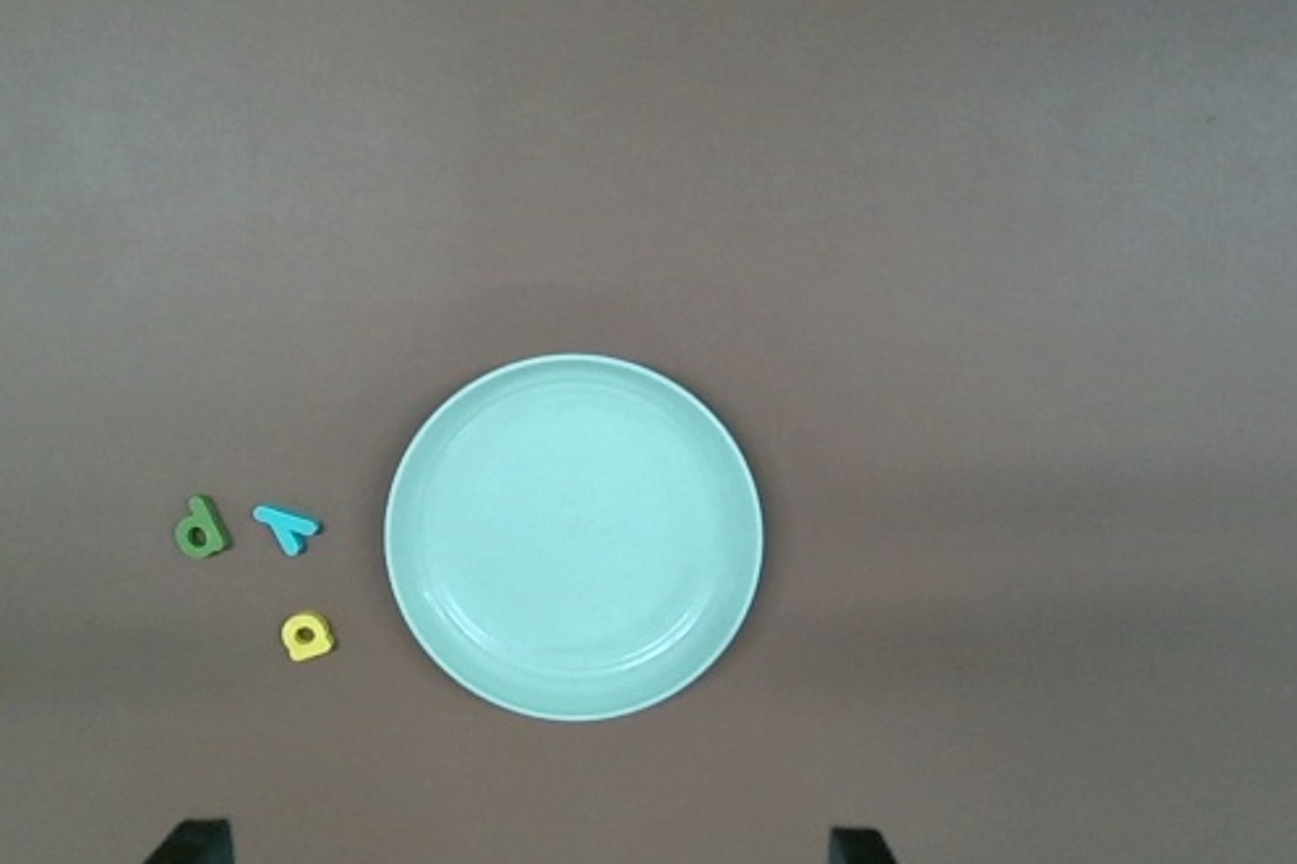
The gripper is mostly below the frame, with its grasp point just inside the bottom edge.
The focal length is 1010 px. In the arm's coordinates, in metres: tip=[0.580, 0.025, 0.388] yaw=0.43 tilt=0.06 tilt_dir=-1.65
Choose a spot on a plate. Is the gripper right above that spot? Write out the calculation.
Plate: pixel (575, 515)
Where the gripper would land: (599, 474)
Error right in the picture ≈ -0.013 m
Error up in the picture ≈ -0.024 m
Picture right, in the arm's axes = (cos(yaw), sin(yaw)) = (cos(0.43), sin(0.43)) = (0.909, 0.417)
Picture up, in the arm's axes = (-sin(yaw), cos(yaw)) = (-0.417, 0.909)
Move = error right × picture right + error up × picture up = -0.013 × (0.909, 0.417) + (-0.024) × (-0.417, 0.909) = (-0.002, -0.027) m
New position = tip + move = (0.580, 0.025) + (-0.002, -0.027) = (0.578, -0.002) m
Distance to move = √((-0.002)² + (-0.027)²) = 0.027 m
Lined up (within 0.02 m)? 0.027 ≥ 0.02, so no
